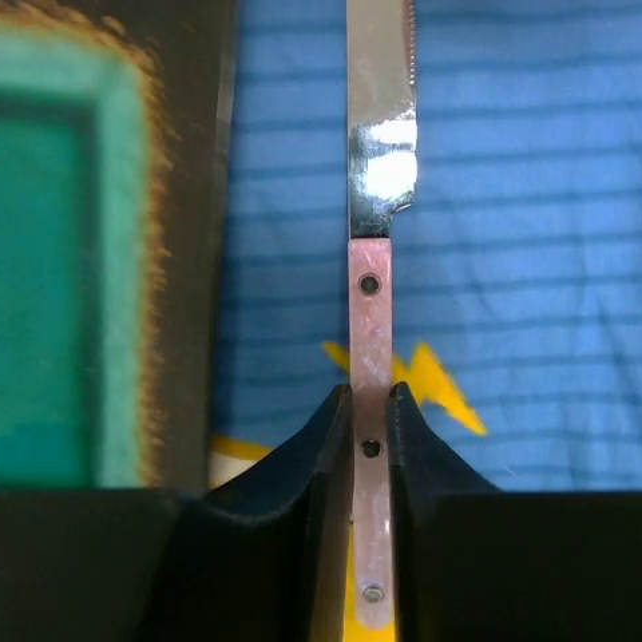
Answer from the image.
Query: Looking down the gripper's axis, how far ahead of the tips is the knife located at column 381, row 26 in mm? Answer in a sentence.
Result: Moving straight along its axis, the tool tip reaches the level of the knife located at column 381, row 26 after 60 mm.
